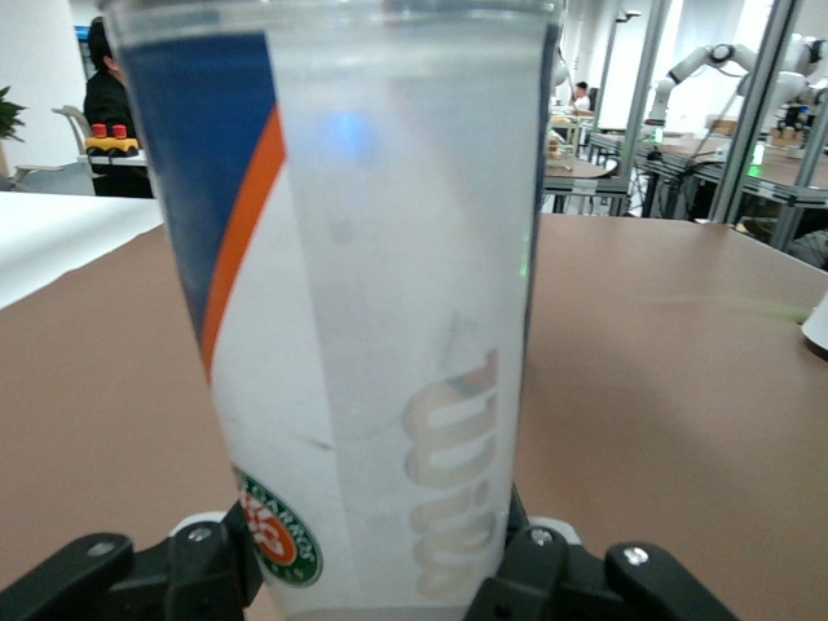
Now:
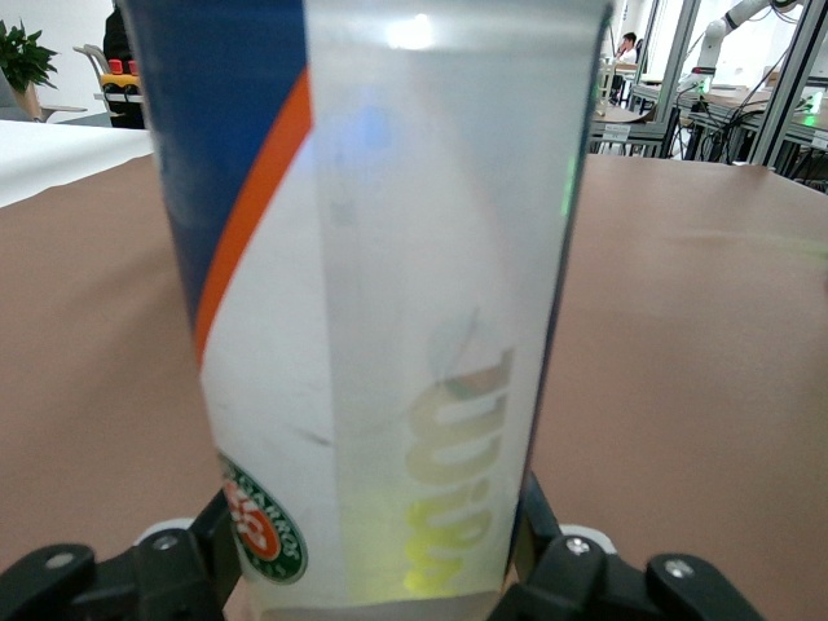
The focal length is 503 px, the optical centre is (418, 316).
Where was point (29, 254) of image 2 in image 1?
[66, 349]
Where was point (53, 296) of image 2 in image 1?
[104, 396]
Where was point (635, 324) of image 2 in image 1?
[644, 399]
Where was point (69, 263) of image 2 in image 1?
[108, 357]
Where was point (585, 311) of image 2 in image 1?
[597, 387]
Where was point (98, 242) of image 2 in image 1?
[130, 332]
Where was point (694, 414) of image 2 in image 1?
[710, 489]
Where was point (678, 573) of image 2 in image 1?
on the gripper
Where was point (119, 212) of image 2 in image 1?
[141, 297]
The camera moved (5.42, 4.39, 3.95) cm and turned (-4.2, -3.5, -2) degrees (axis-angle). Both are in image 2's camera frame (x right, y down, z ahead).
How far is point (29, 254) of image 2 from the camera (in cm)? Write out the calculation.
Same point in image 1: (66, 349)
Lens distortion: small
With the camera's turn undone = (66, 349) rotated by (4.2, 3.5, 2) degrees = (110, 300)
Disparity in x = 110 - 29 = 81 px
Pixels from centre = 110 - 418 = -308 px
Depth = (focal length * move right - pixels from centre * move ahead) / disparity = (503 * 5.42 - (-308) * 3.95) / 81 = (2726.26 - (-1216.6)) / 81 = 3942.86 / 81 = 48.7 cm
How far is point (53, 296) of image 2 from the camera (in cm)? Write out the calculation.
Same point in image 1: (104, 396)
Lens distortion: small
With the camera's turn undone = (104, 396) rotated by (4.2, 3.5, 2) degrees = (146, 346)
Disparity in x = 146 - 53 = 93 px
Pixels from centre = 146 - 418 = -272 px
Depth = (focal length * move right - pixels from centre * move ahead) / disparity = (503 * 5.42 - (-272) * 3.95) / 93 = (2726.26 - (-1074.4)) / 93 = 3800.66 / 93 = 40.9 cm
